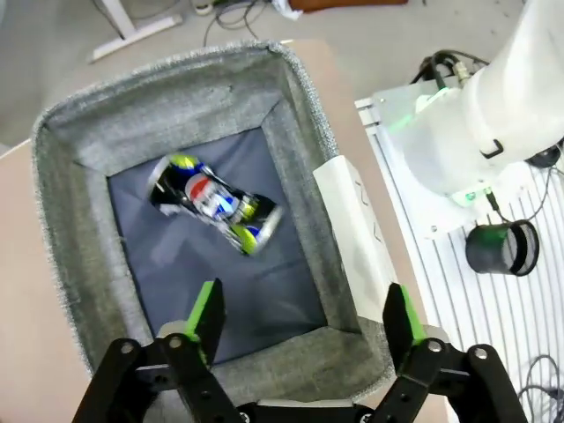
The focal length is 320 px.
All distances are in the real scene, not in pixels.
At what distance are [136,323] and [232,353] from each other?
94 millimetres

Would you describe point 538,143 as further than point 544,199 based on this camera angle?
No

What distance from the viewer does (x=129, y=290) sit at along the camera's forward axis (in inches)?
10.59

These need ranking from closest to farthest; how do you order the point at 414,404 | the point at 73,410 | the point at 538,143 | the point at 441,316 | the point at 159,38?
the point at 414,404 → the point at 538,143 → the point at 73,410 → the point at 441,316 → the point at 159,38

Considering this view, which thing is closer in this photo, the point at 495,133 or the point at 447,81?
the point at 495,133

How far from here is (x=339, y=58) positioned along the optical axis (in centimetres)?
121.5

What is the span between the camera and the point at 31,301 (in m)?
0.279

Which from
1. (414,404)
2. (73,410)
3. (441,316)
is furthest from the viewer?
(441,316)

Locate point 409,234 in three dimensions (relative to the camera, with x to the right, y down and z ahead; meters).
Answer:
(0.185, 0.027, 0.440)

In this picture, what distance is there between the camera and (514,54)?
0.677 ft

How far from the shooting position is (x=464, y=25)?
1283 millimetres

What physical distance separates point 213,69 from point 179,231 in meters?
0.149

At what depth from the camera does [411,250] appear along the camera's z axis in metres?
0.437

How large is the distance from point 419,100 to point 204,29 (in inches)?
44.27

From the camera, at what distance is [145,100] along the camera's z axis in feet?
0.799

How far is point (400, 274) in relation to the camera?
0.299 meters

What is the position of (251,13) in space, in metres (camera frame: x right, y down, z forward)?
(-0.136, -0.900, 1.222)

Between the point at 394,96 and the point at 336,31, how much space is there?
1001mm

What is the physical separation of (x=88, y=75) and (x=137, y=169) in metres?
1.270

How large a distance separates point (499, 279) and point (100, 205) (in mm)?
577

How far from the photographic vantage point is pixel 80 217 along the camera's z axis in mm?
238

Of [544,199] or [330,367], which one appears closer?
[330,367]

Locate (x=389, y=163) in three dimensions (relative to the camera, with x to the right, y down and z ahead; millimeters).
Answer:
(157, -77, 449)
